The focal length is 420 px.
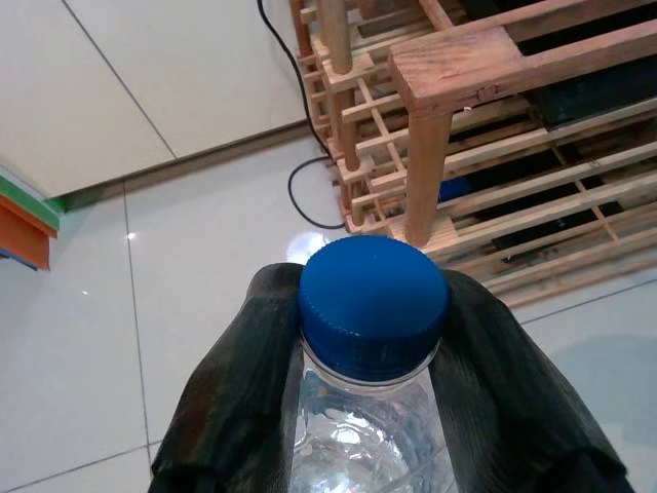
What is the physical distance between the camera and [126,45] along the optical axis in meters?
0.629

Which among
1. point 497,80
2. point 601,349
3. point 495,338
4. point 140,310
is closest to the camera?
point 495,338

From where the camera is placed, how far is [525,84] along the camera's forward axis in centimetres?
23.0

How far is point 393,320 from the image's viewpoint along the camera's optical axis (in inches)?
2.86

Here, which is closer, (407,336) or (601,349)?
(407,336)

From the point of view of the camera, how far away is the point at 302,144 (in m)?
0.918

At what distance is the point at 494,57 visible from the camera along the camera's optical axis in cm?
22.7

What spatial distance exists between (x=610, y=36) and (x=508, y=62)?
53 mm

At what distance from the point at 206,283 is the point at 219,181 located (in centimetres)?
22.8

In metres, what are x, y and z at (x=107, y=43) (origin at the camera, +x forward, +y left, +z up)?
(0.620, 0.335, 0.301)

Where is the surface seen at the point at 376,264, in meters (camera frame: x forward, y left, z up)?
(0.083, -0.009, -0.004)

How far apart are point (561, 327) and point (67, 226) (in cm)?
96.2

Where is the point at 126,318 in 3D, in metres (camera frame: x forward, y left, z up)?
(0.788, 0.387, -0.139)

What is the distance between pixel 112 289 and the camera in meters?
0.815

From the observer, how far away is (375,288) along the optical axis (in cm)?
7.8

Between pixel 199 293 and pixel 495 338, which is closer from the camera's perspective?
pixel 495 338

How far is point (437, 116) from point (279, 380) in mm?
210

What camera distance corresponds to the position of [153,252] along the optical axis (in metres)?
0.839

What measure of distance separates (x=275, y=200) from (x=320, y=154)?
14.5 cm

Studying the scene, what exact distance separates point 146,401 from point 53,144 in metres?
0.485

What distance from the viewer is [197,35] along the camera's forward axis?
2.100 feet

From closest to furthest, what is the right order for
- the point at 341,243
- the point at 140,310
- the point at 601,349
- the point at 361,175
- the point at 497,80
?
the point at 341,243 → the point at 497,80 → the point at 361,175 → the point at 601,349 → the point at 140,310
